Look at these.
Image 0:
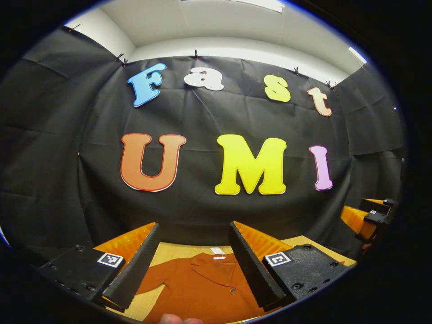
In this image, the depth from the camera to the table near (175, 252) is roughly 50.5 cm.
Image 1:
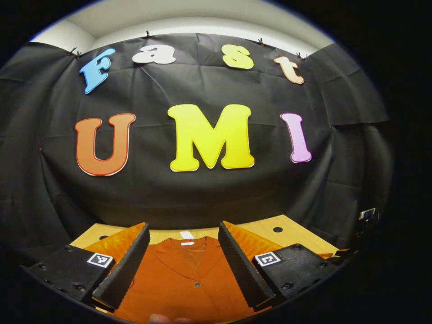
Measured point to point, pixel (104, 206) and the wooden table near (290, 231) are 84.8 cm apart.
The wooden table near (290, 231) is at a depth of 52.5 cm.
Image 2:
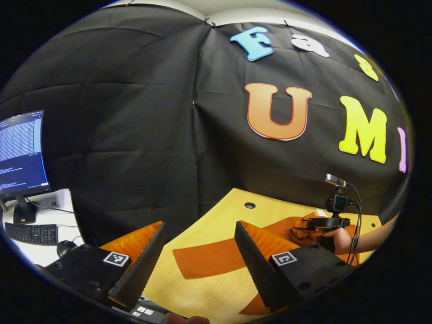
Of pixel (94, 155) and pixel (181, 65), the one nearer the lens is pixel (94, 155).
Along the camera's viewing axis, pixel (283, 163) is 57.7 cm out.
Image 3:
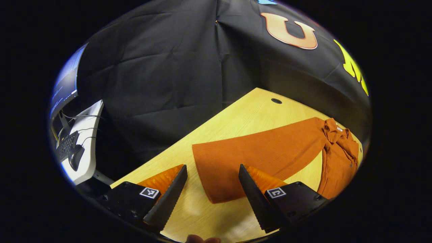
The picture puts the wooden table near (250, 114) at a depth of 28.5 cm.
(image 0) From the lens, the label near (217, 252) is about 54.4 cm away.
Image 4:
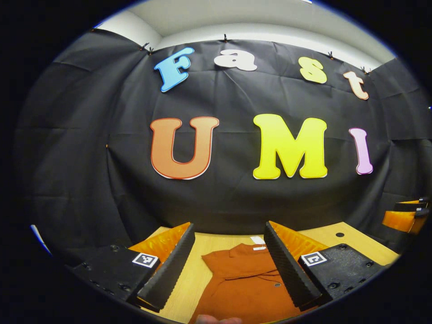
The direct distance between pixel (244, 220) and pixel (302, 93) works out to 70.5 cm.
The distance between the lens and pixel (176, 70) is 60.7 cm.
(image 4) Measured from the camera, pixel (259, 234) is 56.8 cm away.
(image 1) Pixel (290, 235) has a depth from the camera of 49.2 cm.
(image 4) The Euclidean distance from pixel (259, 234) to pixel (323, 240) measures 31.1 cm.
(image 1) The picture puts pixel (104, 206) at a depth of 45.7 cm.
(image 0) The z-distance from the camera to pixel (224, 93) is 67.6 cm.
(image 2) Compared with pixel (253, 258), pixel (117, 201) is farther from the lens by 45.9 cm.
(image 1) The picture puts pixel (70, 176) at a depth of 38.9 cm.
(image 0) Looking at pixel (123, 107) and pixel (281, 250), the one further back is pixel (123, 107).
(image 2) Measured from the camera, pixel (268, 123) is 57.6 cm away.
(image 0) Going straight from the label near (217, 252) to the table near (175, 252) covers 19.4 cm.
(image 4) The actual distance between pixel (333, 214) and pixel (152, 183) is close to 88.0 cm.
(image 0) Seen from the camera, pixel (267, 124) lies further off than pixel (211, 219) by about 9.2 cm.
